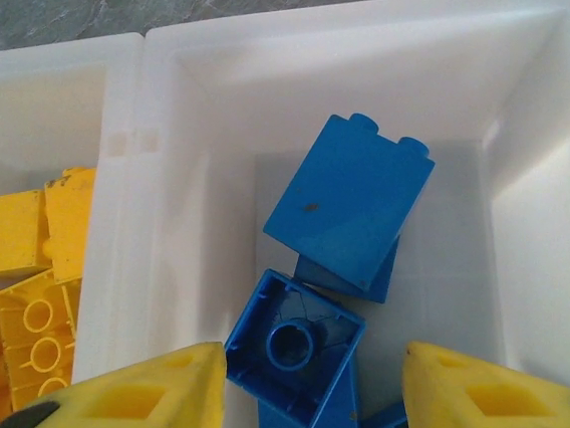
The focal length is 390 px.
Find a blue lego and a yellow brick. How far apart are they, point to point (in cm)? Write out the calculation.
Blue lego: pixel (290, 347), depth ≈ 11.1 cm
Yellow brick: pixel (18, 227), depth ≈ 15.5 cm
Gap across the image ≈ 11.6 cm
Depth gap = 15.5 − 11.1 = 4.4 cm
Straight-line distance = √(gap across the image² + depth gap²) = √(11.6² + 4.4²) = 12.4 cm
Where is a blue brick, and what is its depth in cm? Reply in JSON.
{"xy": [336, 427], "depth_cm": 12.0}
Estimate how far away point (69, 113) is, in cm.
12.9
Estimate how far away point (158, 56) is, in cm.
10.8
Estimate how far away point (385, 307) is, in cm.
15.7
